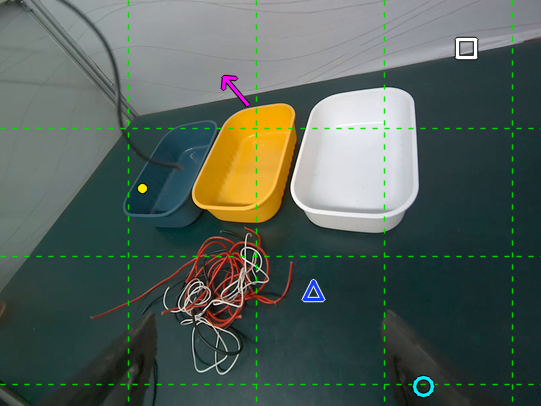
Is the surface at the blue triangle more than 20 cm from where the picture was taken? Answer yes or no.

Yes.

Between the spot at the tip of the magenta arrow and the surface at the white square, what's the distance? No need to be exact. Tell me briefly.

58 cm

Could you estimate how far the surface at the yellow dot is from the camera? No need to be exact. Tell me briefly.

Roughly 50 cm from the viewpoint.

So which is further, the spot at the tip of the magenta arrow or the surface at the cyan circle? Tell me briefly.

The spot at the tip of the magenta arrow, it's more distant.

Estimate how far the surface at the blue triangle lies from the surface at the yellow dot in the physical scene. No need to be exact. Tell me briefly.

I get 41 cm.

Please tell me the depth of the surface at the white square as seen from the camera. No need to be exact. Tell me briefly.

It's about 48 cm away.

